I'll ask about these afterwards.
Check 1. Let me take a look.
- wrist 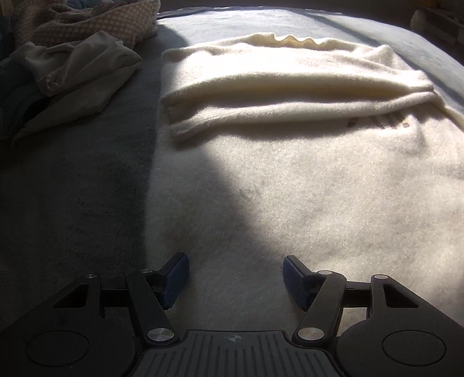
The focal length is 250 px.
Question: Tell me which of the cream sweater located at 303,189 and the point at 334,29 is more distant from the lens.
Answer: Given the cream sweater located at 303,189 and the point at 334,29, the farther one from the lens is the point at 334,29.

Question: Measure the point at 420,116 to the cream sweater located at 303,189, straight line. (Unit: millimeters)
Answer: The distance separating the point at 420,116 and the cream sweater located at 303,189 is roughly 233 millimetres.

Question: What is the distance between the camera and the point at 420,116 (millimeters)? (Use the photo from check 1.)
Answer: The point at 420,116 is at a depth of 266 millimetres.

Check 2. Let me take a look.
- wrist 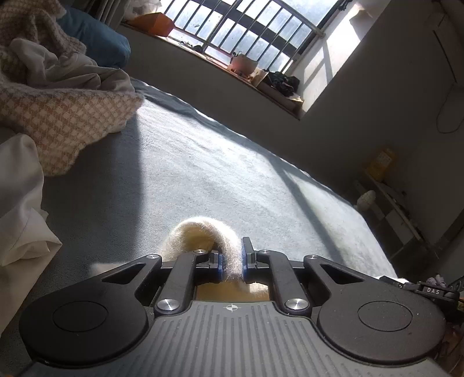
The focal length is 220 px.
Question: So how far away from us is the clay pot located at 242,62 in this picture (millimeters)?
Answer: Seen from the camera, the clay pot located at 242,62 lies at a depth of 1521 millimetres.

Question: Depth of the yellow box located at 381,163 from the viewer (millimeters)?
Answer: The yellow box located at 381,163 lies at roughly 1445 millimetres from the camera.

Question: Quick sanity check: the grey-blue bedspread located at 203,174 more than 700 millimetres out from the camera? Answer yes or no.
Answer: No

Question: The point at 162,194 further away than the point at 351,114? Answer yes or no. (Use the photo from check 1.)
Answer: No

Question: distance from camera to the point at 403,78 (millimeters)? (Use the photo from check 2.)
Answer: The camera depth at the point at 403,78 is 1156 millimetres.

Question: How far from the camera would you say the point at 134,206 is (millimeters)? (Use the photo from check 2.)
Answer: The distance between the lens and the point at 134,206 is 278 millimetres.

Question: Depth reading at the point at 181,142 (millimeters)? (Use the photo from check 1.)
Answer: The point at 181,142 sits 236 millimetres from the camera.

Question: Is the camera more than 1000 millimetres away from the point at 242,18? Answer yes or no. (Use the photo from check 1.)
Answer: No

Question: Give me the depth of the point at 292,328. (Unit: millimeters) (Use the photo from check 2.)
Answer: The camera's distance to the point at 292,328 comes out to 51 millimetres.

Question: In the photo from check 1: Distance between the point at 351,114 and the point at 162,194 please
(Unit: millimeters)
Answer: The estimated distance from the point at 162,194 to the point at 351,114 is 213 millimetres.

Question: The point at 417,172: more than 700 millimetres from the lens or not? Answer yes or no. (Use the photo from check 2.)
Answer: Yes

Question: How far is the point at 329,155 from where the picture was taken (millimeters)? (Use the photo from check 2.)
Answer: The point at 329,155 lies at roughly 1531 millimetres from the camera.

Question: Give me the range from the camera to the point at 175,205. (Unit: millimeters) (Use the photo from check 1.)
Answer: The camera sees the point at 175,205 at a depth of 184 millimetres.

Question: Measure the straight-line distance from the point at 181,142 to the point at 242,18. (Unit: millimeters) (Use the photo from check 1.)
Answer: The point at 181,142 and the point at 242,18 sit about 634 millimetres from each other.

